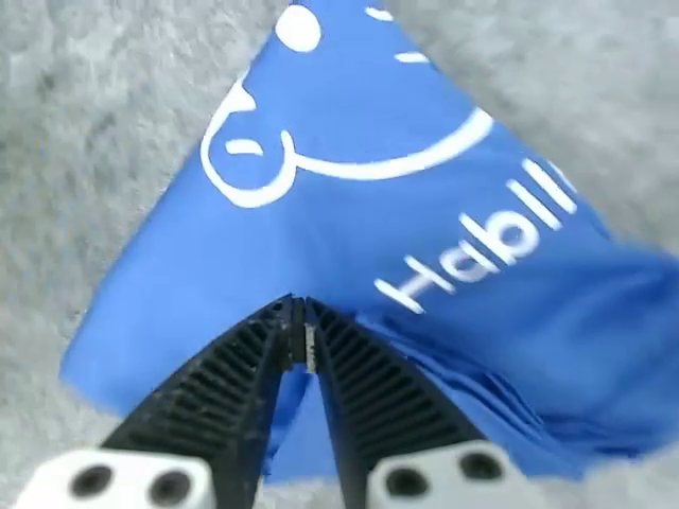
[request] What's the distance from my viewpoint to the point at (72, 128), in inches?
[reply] Close to 6.1 in.
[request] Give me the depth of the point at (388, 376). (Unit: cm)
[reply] That's 10.2 cm.
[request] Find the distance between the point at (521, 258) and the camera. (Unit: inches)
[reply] 6.0 in, roughly.
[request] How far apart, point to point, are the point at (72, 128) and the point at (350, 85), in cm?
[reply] Around 9.1 cm, point to point.
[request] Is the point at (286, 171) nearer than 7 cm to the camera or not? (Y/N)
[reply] N.
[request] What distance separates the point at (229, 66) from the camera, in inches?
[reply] About 5.7 in from the camera.
